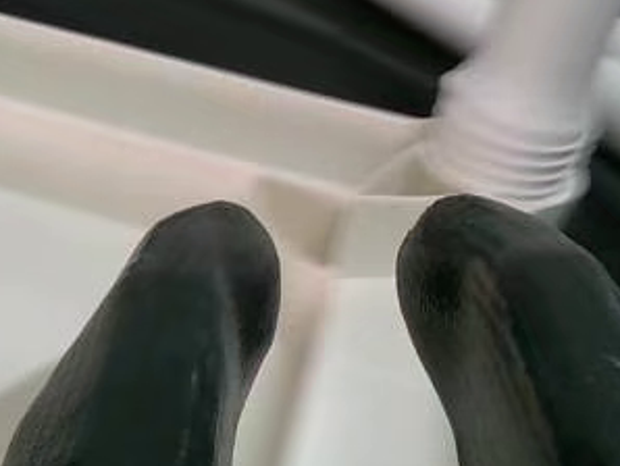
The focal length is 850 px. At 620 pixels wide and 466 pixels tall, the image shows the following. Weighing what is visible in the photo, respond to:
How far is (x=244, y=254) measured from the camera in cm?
8.9

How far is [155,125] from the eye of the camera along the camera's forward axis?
0.267m

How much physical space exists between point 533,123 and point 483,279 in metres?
0.162

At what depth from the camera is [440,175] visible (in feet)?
0.799

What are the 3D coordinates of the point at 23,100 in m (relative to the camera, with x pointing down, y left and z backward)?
(-0.043, 0.092, -0.265)

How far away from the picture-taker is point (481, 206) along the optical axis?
9.3cm

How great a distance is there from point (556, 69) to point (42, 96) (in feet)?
0.513

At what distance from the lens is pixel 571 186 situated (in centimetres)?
25.1

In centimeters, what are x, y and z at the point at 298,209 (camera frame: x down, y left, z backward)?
(-0.7, 0.3, -25.1)

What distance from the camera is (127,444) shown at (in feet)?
0.194

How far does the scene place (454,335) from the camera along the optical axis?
86 mm

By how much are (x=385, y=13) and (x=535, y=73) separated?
19.3 cm

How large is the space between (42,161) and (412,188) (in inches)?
4.37

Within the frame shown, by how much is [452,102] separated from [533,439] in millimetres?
183

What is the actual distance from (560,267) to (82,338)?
42mm

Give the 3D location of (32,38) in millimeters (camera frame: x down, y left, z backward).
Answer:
(-62, 88, -260)

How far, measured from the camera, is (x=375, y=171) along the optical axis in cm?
26.0

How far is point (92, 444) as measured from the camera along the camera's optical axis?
0.059 meters
